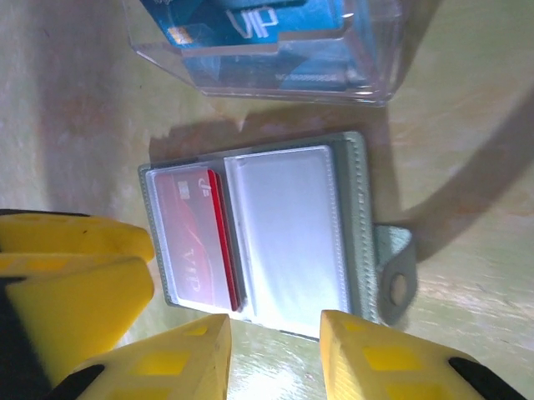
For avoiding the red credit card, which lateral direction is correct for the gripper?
right
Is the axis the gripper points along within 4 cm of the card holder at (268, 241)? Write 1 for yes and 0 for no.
1
